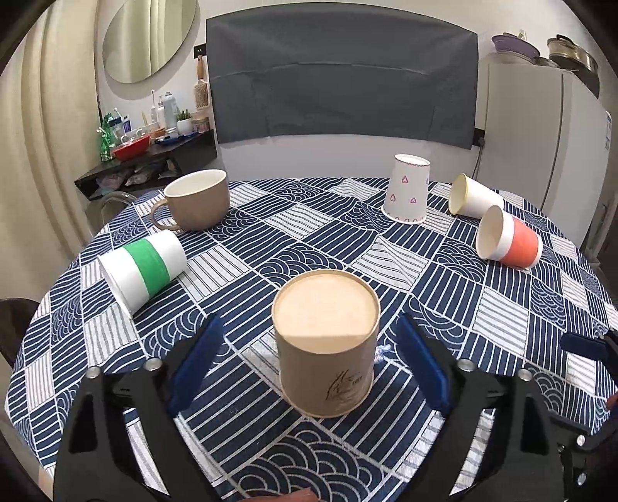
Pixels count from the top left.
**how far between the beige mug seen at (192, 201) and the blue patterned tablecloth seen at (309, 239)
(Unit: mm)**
163

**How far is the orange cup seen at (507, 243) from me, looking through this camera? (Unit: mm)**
214

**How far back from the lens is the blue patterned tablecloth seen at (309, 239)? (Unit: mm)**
303

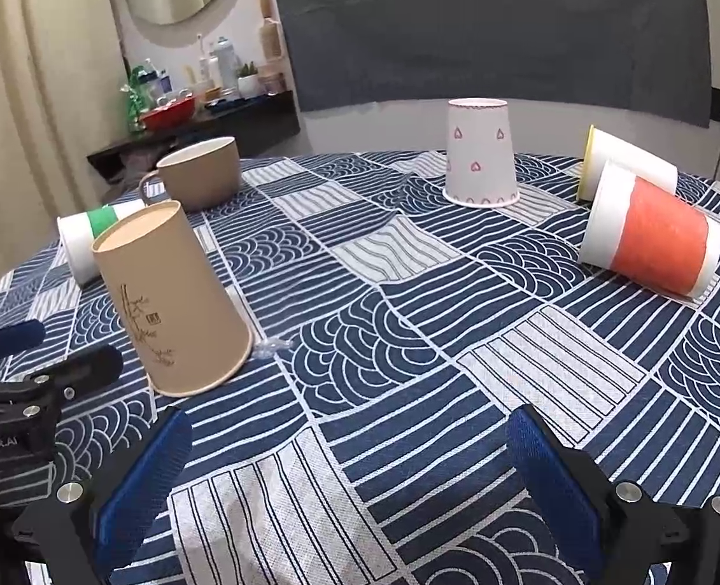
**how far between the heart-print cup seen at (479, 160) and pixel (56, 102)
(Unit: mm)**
1267

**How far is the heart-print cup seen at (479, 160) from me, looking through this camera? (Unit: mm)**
312

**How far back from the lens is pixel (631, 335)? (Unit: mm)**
180

